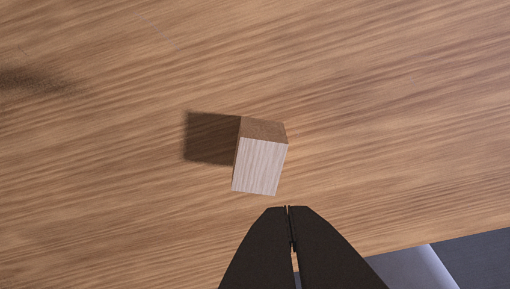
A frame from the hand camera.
The gap from the gripper tips to the block is around 0.074 m.
Ignoring sideways offset, the spot at (77, 287) is ahead of the fingertips along the gripper's pointing direction by 0.094 m.
Relative to the gripper, the spot at (77, 287) is on the left.
The gripper's remaining advance to be level with the spot at (196, 5) is 0.106 m.
